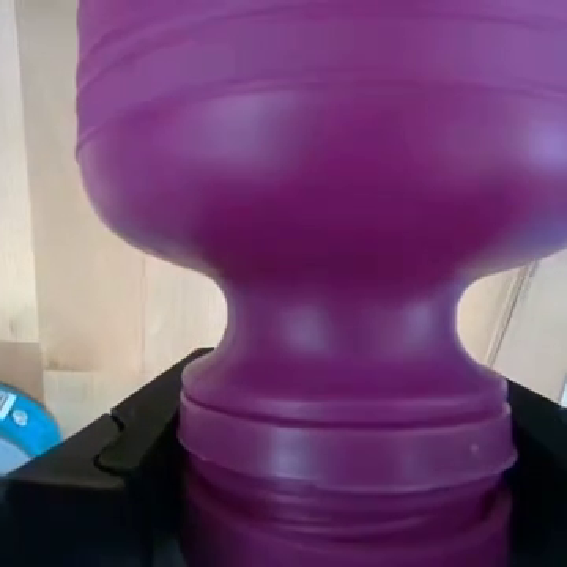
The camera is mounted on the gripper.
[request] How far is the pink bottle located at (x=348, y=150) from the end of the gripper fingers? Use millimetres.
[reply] Distance is 63 mm.
